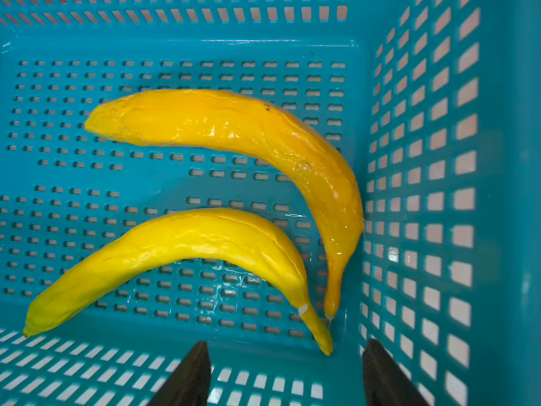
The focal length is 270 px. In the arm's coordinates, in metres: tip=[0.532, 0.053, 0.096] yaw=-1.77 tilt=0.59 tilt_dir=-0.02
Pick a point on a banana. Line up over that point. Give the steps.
Banana: at (228, 234)
Going straight down, the gripper lands at: (298, 310)
Gap right in the picture: about -0.039 m
Gap up in the picture: about 0.040 m
Picture right, in the arm's axes = (cos(yaw), sin(yaw)) = (cos(-1.77), sin(-1.77)) = (-0.198, -0.980)
Picture up, in the arm's axes = (-sin(yaw), cos(yaw)) = (0.980, -0.198)
Move = gap right * picture right + gap up * picture up = -0.039 * (-0.198, -0.980) + 0.040 * (0.980, -0.198) = (0.047, 0.030) m
Goal = tip + move = (0.532, 0.053) + (0.047, 0.030) = (0.579, 0.083) m
Distance to move = sqrt(0.047^2 + 0.030^2) = 0.056 m
Lined up already (within 0.02 m)? 0.056 >= 0.02, so no
